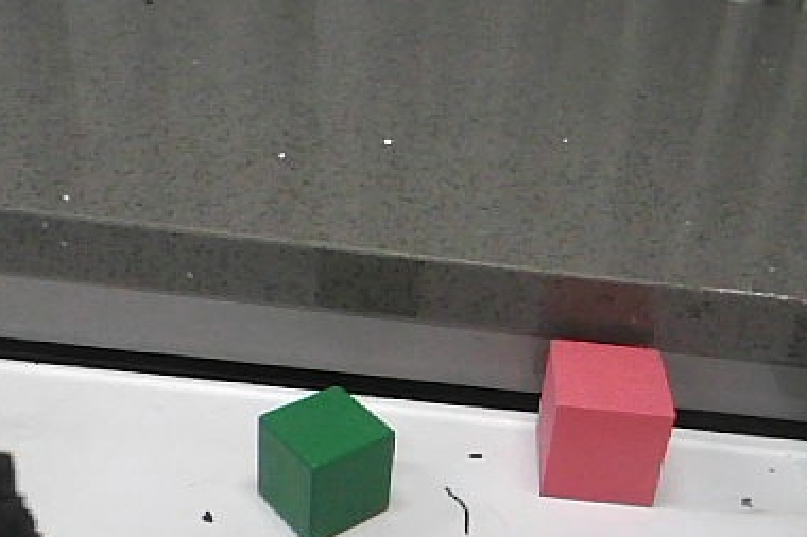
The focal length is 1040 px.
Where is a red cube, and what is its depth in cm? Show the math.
Pixel: (606, 419)
Endpoints: (598, 499), (613, 347)
Apparent size = √((613 − 598)² + (499 − 347)²) = 153 px
Real size ≈ 7.9 cm
Depth = focal length × real size ÷ apparent size = 1040 × 7.9 ÷ 153 = 53.7 cm
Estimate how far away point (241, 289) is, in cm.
57.0
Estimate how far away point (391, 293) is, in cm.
56.6
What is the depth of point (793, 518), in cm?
54.5
